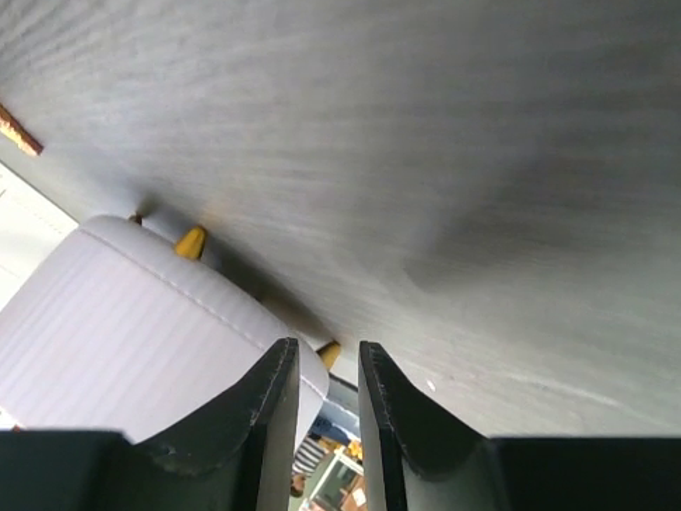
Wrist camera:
For the spot at pixel x=468, y=396 and the spot at pixel x=531, y=468, which is farther from the camera? the spot at pixel x=468, y=396
If I'm looking through this camera, how far away is the spot at pixel x=106, y=169? 23.9 cm
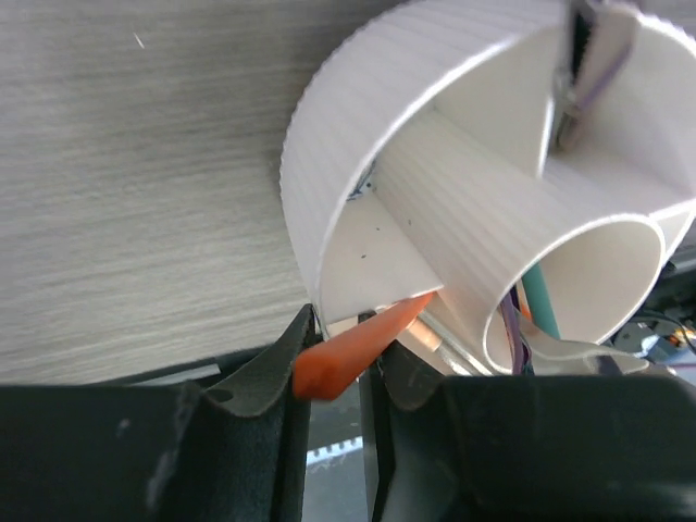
For the spot at pixel x=259, y=282 and the spot at pixel x=326, y=444, which is farther from the camera? the spot at pixel x=326, y=444
If I'm looking through this camera, how far away is the spot at pixel x=591, y=449? 3.1 cm
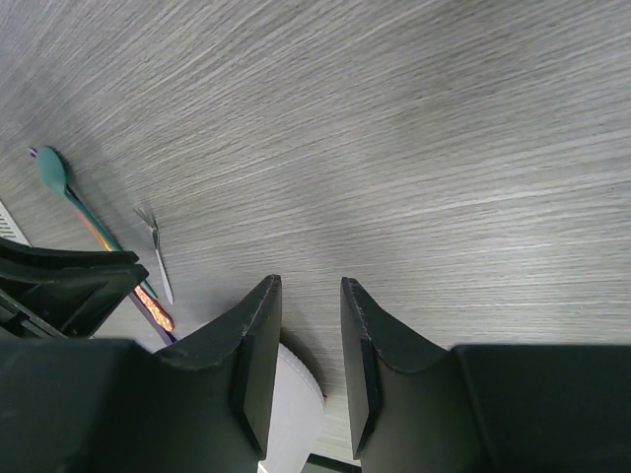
For the spot at pixel x=469, y=339 and the spot at pixel x=60, y=368, which is farther from the camera? the spot at pixel x=469, y=339
If I'm looking through this camera, how far away is the spot at pixel x=467, y=254? 20.5 cm
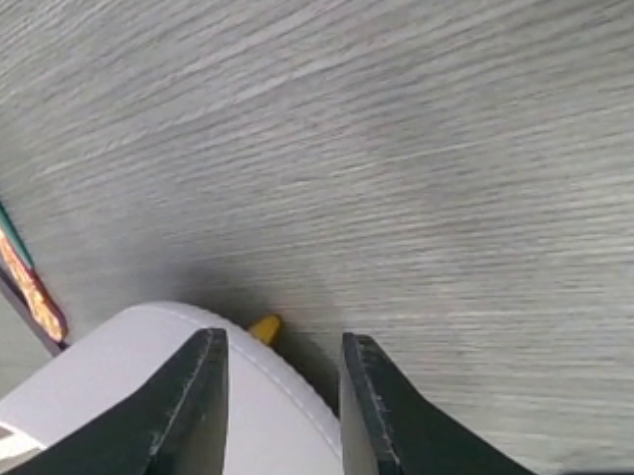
For the spot at pixel x=151, y=206 and the spot at pixel x=557, y=298, which is farther from the camera? the spot at pixel x=151, y=206
If I'm looking through this camera, how far away is the spot at pixel x=445, y=215? 22.4 cm
